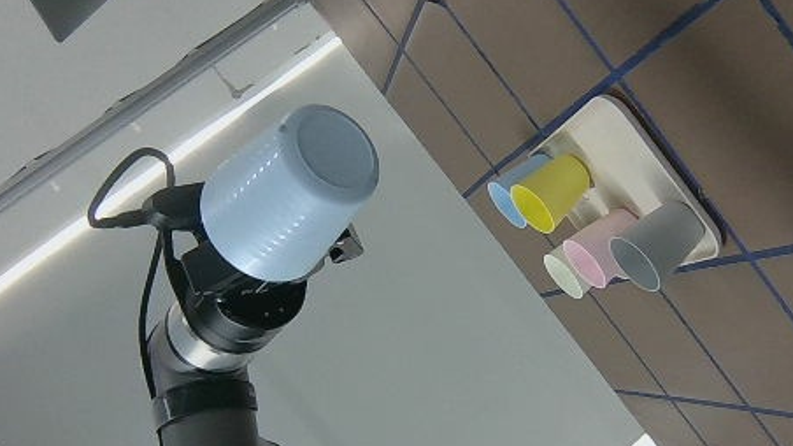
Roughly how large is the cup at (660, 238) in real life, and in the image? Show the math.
Real span ~ 10.5 cm
Edges: (624, 275), (689, 209)
Apparent span = sqrt((689 - 624)**2 + (275 - 209)**2) = 93 px
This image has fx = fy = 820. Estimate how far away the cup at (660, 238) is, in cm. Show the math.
Distance = focal length * real span / apparent span = 820 * 10.5 / 93 = 92.6 cm
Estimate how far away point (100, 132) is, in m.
1.405
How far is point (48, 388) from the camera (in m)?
2.443
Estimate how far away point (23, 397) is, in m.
2.429
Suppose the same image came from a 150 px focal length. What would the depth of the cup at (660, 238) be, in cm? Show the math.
Distance = focal length * real span / apparent span = 150 * 10.5 / 93 = 16.9 cm
